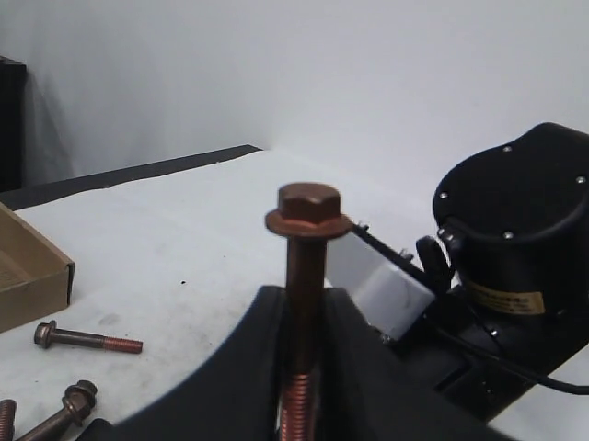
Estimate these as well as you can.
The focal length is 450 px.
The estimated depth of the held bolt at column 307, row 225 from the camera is 96 millimetres.
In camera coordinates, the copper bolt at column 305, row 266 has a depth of 100 millimetres.
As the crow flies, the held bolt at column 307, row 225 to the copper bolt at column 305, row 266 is 10 millimetres.
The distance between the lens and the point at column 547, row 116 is 646 millimetres.
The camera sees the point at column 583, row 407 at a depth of 370 millimetres.
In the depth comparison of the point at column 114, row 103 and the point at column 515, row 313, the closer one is the point at column 515, row 313.
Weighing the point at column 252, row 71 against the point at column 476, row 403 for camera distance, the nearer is the point at column 476, row 403.
